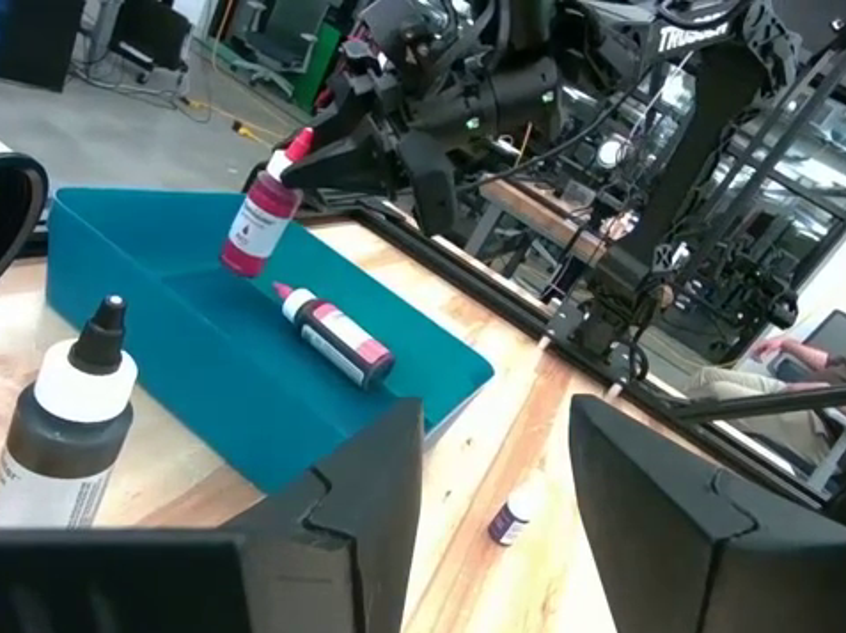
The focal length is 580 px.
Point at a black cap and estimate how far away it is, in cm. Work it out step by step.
Pixel: (96, 351)
Endpoints: (86, 370), (125, 311)
Size in pixels = √((125 − 86)² + (370 − 311)²) = 71 px
Actual size ≈ 2.2 cm
Depth = focal length × actual size / size in pixels = 580 × 2.2 / 71 = 18.0 cm
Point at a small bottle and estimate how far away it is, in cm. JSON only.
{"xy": [73, 415], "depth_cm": 17.9}
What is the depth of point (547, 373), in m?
0.678
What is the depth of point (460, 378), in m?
0.443
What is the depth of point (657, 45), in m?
0.453
